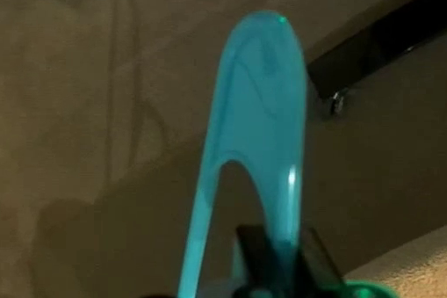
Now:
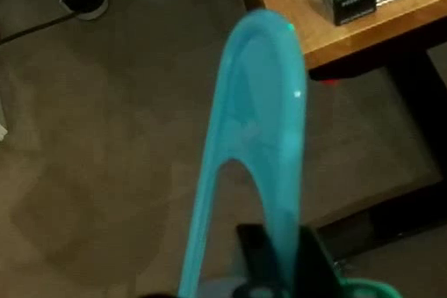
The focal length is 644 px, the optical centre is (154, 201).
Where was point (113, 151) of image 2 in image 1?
[85, 9]
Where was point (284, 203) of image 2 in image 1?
moved
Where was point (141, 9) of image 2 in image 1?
out of view
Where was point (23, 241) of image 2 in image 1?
[15, 124]
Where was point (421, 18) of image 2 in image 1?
out of view
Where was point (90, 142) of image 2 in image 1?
[59, 4]
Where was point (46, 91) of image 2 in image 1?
out of view
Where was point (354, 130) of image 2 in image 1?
out of view
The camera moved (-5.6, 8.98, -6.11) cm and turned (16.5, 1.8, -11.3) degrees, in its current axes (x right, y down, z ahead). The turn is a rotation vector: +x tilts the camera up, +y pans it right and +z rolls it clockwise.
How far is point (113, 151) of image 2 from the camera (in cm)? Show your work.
Same point in image 1: (85, 9)
Lens distortion: small
Corrected for the turn = (85, 9) rotated by (-16.5, -1.8, 11.3) degrees = (88, 187)
Disparity in y = 187 - 151 = 36 px
Pixels from centre = 187 - 201 = -14 px
Depth = (focal length · move down - pixels from centre · move ahead) / disparity = (644 · 8.98 - (-14) · (-6.11)) / 36 = (5783.12 - 85.54) / 36 = 5697.58 / 36 = 158.3 cm
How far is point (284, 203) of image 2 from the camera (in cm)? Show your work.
Same point in image 1: it moved, so can't triangulate
Estimated depth ≈ 15.2 cm
